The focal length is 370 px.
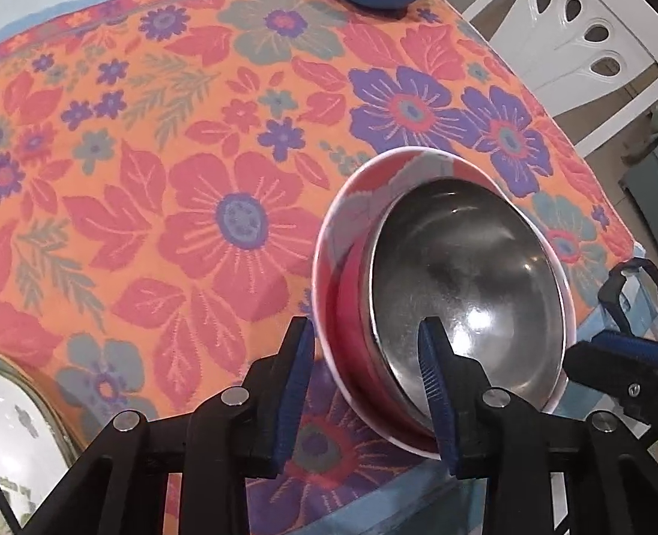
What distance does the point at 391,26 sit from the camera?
1.026 ft

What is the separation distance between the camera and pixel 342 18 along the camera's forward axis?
0.301 m

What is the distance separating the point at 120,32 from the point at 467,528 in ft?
1.540

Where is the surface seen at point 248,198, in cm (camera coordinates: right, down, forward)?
(-4.9, -4.1, 21.9)

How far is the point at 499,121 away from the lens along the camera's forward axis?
290 millimetres

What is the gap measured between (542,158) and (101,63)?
40.3 cm

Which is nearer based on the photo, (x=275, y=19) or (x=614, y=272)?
(x=614, y=272)

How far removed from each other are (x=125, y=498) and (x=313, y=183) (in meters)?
0.207

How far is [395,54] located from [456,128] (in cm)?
9.7

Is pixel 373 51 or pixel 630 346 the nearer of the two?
pixel 630 346

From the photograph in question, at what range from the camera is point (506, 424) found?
0.067 metres

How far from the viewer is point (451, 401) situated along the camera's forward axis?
3.15 inches

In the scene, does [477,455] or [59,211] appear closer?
[477,455]

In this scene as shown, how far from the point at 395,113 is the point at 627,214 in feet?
6.020

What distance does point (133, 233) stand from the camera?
0.197 m

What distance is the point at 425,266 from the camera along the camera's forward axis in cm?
16.2

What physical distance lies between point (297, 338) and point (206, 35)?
284 mm

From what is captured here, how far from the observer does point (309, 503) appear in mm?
167

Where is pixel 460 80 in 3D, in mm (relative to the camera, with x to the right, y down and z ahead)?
(122, -175, 300)

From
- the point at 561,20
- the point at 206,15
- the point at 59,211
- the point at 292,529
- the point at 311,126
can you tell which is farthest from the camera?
the point at 561,20

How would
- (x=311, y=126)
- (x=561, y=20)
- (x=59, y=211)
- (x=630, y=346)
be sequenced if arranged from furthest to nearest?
(x=561, y=20), (x=311, y=126), (x=59, y=211), (x=630, y=346)

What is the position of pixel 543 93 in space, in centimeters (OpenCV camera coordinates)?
(37.0, -29.8, 51.0)

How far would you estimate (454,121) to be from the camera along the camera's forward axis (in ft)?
0.912
